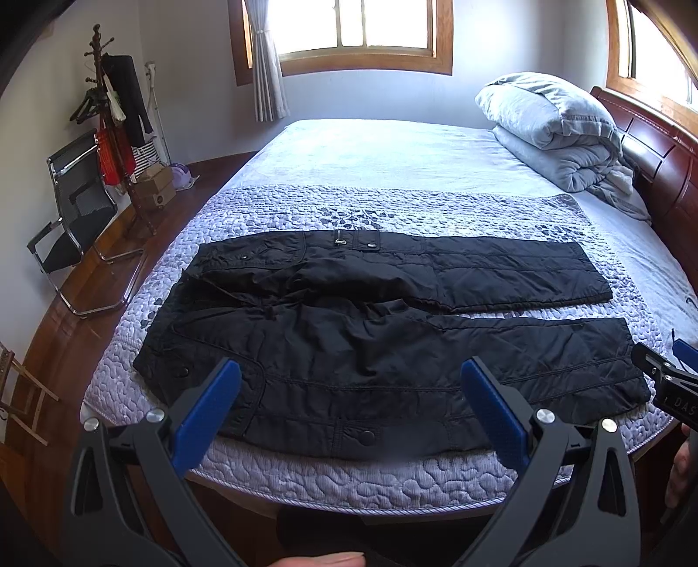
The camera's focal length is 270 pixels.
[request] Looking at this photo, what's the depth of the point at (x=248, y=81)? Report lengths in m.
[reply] 1.612
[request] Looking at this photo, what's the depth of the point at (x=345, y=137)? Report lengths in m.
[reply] 1.175
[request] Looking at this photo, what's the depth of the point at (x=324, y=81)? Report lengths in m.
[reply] 1.633
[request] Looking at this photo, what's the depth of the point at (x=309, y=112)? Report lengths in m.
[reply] 1.819
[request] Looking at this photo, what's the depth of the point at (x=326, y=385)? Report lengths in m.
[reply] 0.343
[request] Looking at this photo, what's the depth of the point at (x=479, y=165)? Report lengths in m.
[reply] 0.953
